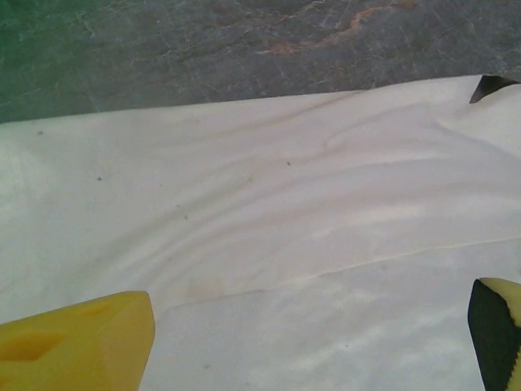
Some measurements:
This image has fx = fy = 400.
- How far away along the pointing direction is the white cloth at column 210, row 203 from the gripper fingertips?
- Something like 17.9 cm.
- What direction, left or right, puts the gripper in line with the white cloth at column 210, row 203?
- I'm going with left.
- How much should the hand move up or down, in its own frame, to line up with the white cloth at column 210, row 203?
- You'd move 9.2 cm down.
